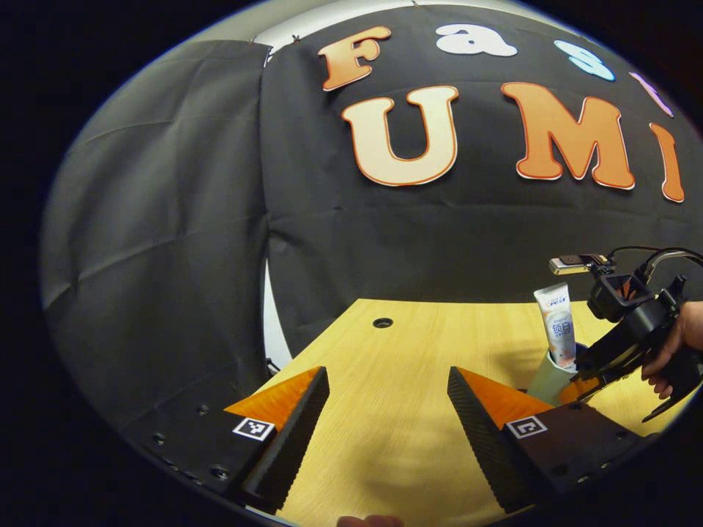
Operator: Say how much deeper the spot at (225,332) sits than the spot at (545,340).
[A] 49 centimetres [B] 28 centimetres
Robot: B
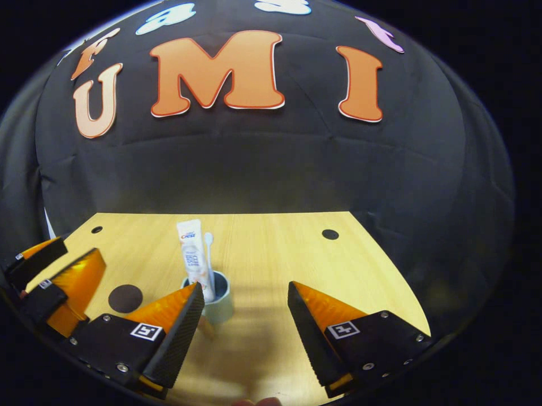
Operator: Say how much deeper the spot at (195,152) sits than the spot at (176,273).
[A] 6 centimetres [B] 13 centimetres [C] 3 centimetres
Robot: B
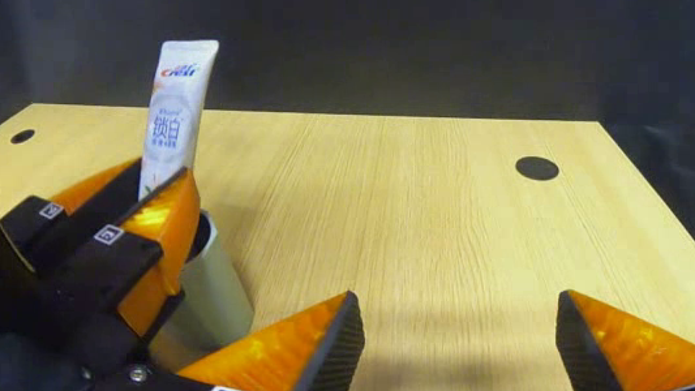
Operator: Say how much deeper the spot at (573,260) sits than the spot at (176,335).
[A] 9 centimetres [B] 5 centimetres
Robot: B
